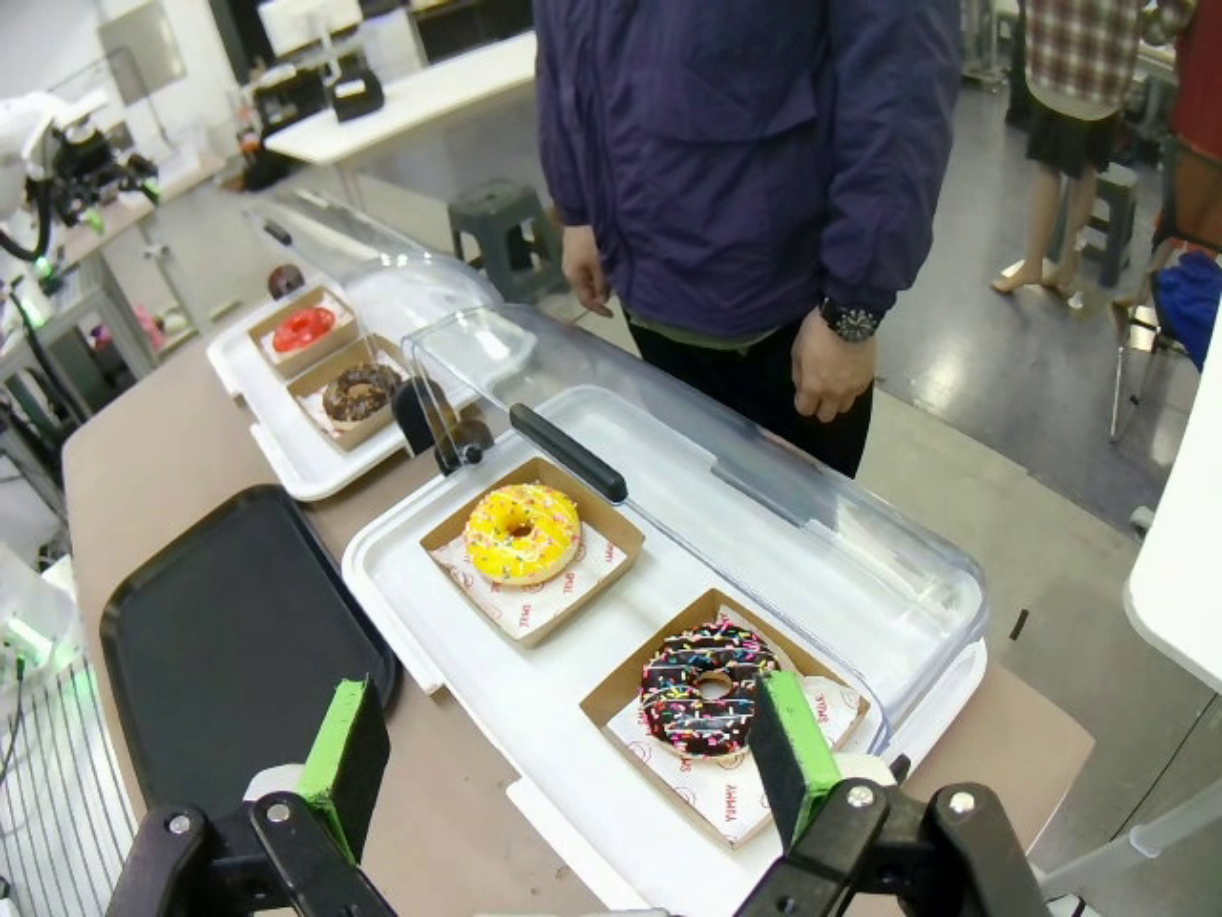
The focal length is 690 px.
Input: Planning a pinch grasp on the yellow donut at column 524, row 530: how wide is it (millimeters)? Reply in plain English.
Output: Measured across, the yellow donut at column 524, row 530 comes to 91 millimeters.
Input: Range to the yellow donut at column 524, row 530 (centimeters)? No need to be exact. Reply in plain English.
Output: The yellow donut at column 524, row 530 appears at a camera distance of 56 centimeters.
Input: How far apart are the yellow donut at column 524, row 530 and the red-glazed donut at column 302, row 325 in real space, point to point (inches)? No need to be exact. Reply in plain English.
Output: The red-glazed donut at column 302, row 325 lies at a distance from the yellow donut at column 524, row 530 of about 21 inches.
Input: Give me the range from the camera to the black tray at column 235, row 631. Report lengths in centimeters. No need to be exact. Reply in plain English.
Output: Looking through the camera, the black tray at column 235, row 631 is about 56 centimeters away.
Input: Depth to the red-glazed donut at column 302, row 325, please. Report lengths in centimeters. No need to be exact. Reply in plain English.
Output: The depth of the red-glazed donut at column 302, row 325 is 86 centimeters.
